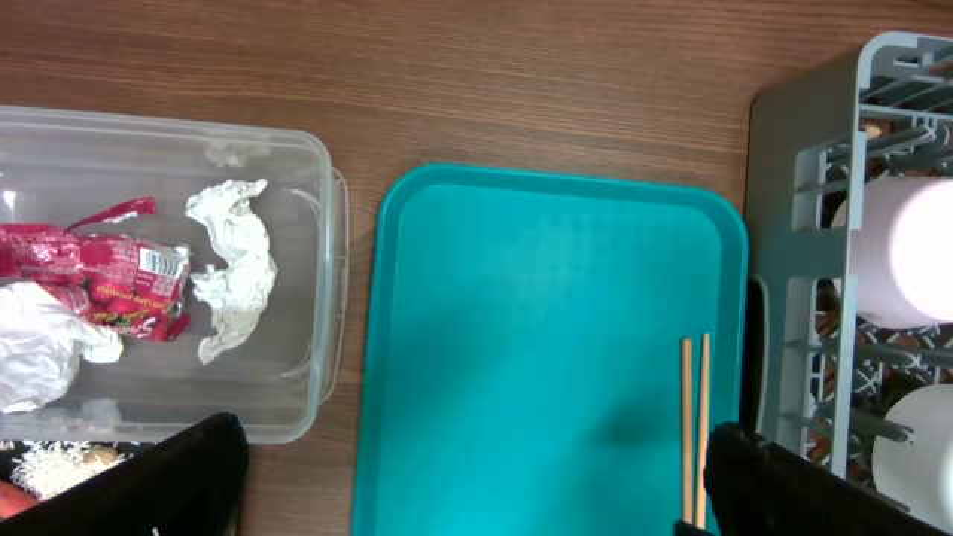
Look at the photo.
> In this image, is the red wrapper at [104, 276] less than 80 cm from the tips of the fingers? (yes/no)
Yes
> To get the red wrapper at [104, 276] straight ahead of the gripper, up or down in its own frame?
Down
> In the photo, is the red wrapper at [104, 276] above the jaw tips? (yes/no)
Yes
